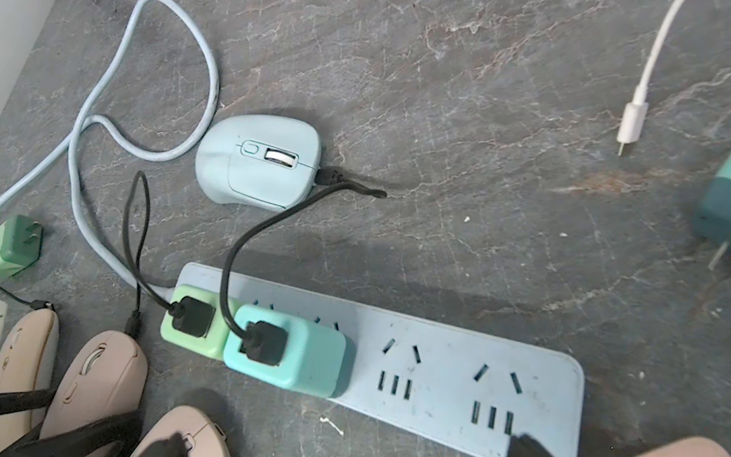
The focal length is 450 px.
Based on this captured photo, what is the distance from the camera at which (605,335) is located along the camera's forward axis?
0.20 m

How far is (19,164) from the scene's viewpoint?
49.1 cm

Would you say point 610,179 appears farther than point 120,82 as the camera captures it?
No

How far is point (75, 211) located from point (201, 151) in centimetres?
17.1

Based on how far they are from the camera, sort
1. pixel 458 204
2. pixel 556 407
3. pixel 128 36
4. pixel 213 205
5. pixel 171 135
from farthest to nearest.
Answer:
pixel 128 36
pixel 171 135
pixel 213 205
pixel 458 204
pixel 556 407

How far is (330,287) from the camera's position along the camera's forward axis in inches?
10.56

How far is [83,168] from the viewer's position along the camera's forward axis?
42.8cm

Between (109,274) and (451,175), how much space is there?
0.930 ft

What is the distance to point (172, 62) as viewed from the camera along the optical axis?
419mm

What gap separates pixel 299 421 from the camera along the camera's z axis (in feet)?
0.82

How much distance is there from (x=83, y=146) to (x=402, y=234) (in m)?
0.37

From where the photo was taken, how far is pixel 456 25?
287 millimetres

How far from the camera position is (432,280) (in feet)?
0.80

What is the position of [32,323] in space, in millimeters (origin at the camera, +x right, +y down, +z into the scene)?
(-266, 70, 353)

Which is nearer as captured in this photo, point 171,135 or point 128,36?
point 171,135

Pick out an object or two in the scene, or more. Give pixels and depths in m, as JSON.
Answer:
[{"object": "light green charger", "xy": [201, 343], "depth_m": 0.199}, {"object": "strip", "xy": [444, 381], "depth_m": 0.197}]

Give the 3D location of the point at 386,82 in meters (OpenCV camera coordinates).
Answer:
(0.013, -0.091, 0.297)

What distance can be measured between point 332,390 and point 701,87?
214mm
